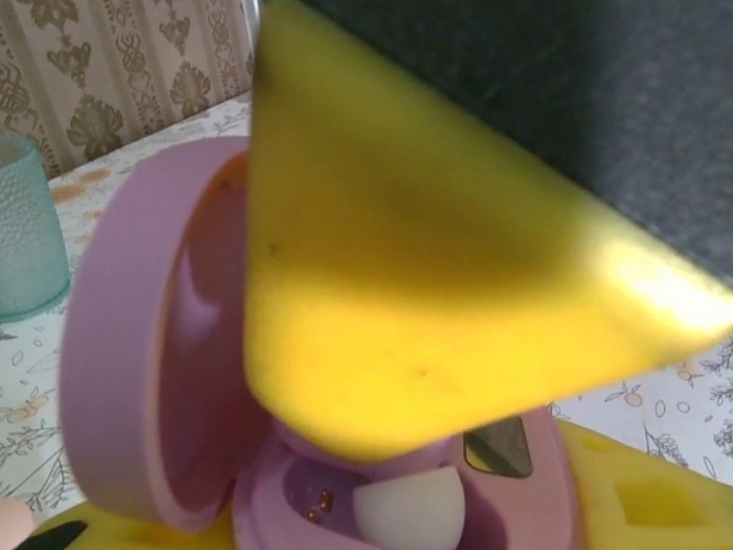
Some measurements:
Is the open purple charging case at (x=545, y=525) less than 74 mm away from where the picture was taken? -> Yes.
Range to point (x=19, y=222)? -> Point (x=19, y=222) sits about 329 mm away.
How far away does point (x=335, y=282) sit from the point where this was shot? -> Around 37 mm.
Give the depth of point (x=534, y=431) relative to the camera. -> That's 70 mm.
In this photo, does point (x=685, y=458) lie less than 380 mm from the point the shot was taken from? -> Yes.
